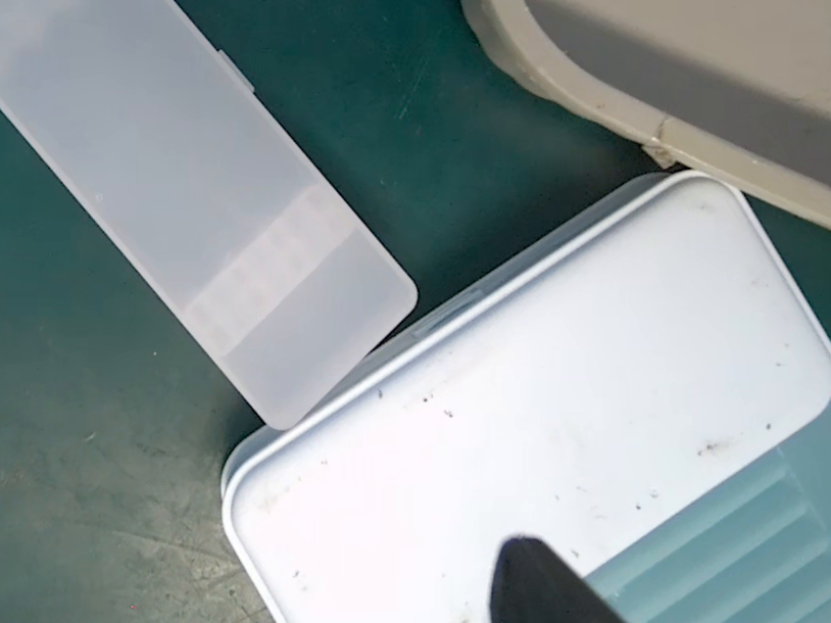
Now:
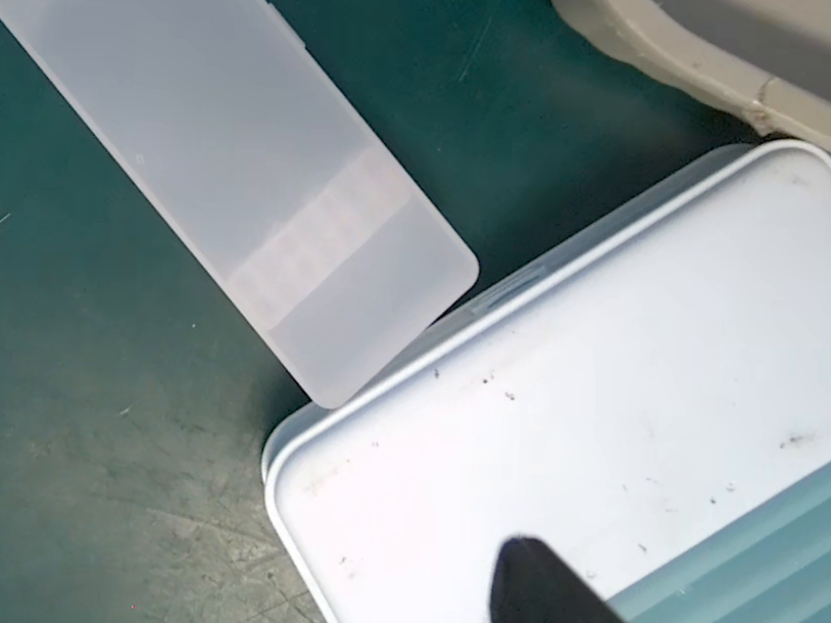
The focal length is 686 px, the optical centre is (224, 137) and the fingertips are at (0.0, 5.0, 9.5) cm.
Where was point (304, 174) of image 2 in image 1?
[254, 209]
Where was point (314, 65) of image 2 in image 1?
[261, 108]
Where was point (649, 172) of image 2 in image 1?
[576, 199]
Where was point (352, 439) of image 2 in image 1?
[303, 458]
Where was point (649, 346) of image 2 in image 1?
[575, 363]
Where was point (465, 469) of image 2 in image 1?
[410, 482]
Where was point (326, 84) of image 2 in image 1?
[272, 124]
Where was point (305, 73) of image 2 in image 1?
[253, 115]
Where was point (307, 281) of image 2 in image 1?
[259, 310]
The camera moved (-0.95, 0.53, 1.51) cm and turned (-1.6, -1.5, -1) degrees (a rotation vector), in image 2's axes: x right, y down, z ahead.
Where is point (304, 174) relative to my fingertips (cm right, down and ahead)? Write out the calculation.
Same point in image 1: (254, 209)
Lens distortion: small
Without the rotation = (254, 209) rotated by (1.6, 1.5, 1) degrees = (271, 190)
Parallax in x = 271 - 304 = -33 px
Pixels from centre = 271 - 224 = 47 px
Depth = (focal length * move right - pixels from centre * move ahead) / parallax = (686 * (-0.95) - 47 * 1.51) / (-33) = (-651.7 - 70.97) / (-33) = -722.67 / (-33) = 21.9 cm
Right of the camera = (x - centre x) * depth / focal length = (304 - 224) * 21.9 / 686 = 2.6 cm
Down from the camera = (y - centre y) * depth / focal length = (174 - 137) * 21.9 / 686 = 1.2 cm
From the fingertips = (right, down, depth) - fingertips = (2.6, 1.2, 21.9) - (0.0, 5.0, 9.5) = (2.6, -3.8, 12.4) cm
Between the fingers? no
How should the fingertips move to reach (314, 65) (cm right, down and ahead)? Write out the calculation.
Same point in image 1: (261, 108)
Lens distortion: small
Without the rotation = (261, 108) rotated by (1.6, 1.5, 1) degrees = (280, 90)
Parallax in x = 280 - 314 = -34 px
Pixels from centre = 280 - 224 = 56 px
Depth = (focal length * move right - pixels from centre * move ahead) / parallax = (686 * (-0.95) - 56 * 1.51) / (-34) = (-651.7 - 84.56) / (-34) = -736.26 / (-34) = 21.7 cm
Right of the camera ~ 2.9 cm
Down from the camera ~ -2.1 cm
From the fingertips = (right, down, depth) - fingertips = (2.9, -2.1, 21.7) - (0.0, 5.0, 9.5) = (2.9, -7.1, 12.2) cm
Between the fingers? no
